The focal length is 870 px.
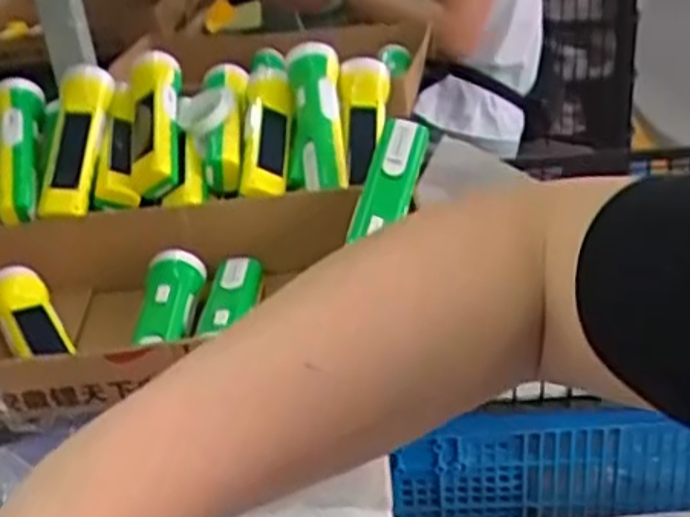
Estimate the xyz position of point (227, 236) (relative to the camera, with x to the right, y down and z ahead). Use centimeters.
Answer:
(-10.8, -2.0, 79.2)

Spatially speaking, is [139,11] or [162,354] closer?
[162,354]

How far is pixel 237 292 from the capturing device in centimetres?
73.1

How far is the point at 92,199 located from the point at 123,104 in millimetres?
120

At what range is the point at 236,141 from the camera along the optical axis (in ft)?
2.680

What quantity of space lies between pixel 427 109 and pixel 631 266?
114.2cm

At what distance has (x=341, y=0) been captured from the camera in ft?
4.163

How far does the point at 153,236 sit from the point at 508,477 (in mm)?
487

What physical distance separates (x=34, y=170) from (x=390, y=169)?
13.34 inches

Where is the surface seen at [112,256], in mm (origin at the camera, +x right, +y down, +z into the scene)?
(-216, -2, 799)

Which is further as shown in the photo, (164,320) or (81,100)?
(81,100)

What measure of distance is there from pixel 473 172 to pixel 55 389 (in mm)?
711

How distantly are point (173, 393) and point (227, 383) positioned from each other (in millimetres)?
17

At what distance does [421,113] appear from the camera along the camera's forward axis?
144.3cm

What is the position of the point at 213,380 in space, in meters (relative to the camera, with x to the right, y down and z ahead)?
(-0.040, 0.037, 0.263)

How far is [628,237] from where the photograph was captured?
313 mm

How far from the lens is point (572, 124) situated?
1971mm

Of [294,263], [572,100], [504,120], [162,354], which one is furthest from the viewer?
[572,100]

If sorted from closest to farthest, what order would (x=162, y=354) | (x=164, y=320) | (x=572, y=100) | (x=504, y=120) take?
(x=162, y=354) < (x=164, y=320) < (x=504, y=120) < (x=572, y=100)

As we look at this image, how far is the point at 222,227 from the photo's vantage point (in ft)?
2.577

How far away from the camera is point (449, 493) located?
990 mm

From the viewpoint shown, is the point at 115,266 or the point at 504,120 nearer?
the point at 115,266

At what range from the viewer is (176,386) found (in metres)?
0.265
